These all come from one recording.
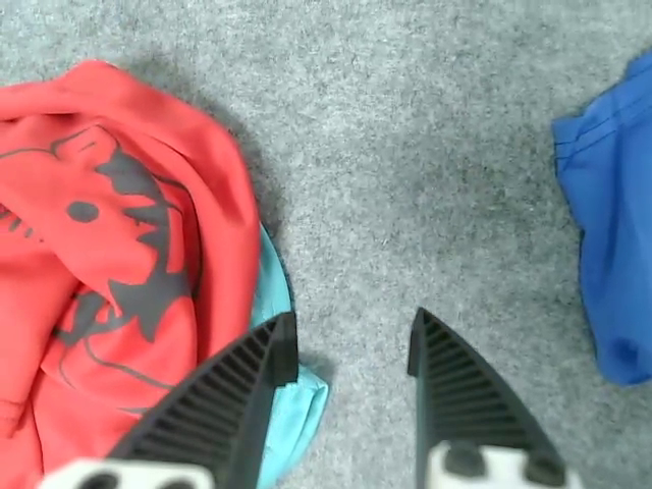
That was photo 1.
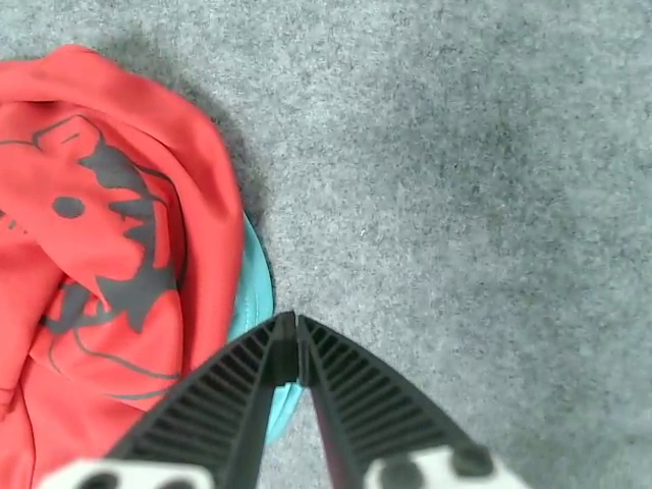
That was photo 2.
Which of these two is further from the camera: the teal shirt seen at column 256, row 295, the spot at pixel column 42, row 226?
the teal shirt seen at column 256, row 295
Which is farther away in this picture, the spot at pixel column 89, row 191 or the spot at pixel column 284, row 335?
the spot at pixel column 89, row 191
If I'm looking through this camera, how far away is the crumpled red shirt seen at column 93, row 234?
179 millimetres
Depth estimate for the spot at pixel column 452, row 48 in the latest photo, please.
235 millimetres
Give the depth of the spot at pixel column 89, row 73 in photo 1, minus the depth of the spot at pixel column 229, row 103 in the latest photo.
-35 millimetres
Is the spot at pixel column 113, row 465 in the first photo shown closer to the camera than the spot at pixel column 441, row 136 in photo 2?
yes
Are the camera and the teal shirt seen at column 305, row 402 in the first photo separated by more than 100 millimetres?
yes
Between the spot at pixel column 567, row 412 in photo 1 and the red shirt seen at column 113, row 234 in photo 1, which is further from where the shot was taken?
the spot at pixel column 567, row 412 in photo 1
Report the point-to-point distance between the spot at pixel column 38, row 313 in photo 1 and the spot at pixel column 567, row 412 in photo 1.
243 millimetres
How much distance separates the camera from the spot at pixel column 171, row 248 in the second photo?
205 millimetres
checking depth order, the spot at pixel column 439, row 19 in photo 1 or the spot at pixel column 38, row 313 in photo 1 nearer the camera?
the spot at pixel column 38, row 313 in photo 1
